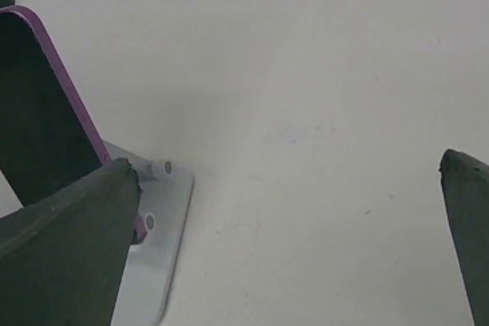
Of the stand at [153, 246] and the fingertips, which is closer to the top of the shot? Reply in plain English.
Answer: The fingertips are closer to the top edge than the stand at [153, 246].
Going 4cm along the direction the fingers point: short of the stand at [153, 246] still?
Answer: Yes.
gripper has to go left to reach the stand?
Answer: Yes.
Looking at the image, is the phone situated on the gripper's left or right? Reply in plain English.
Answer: With the gripper as reference, the phone sits to the left.
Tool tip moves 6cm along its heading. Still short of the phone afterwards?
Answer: Yes.
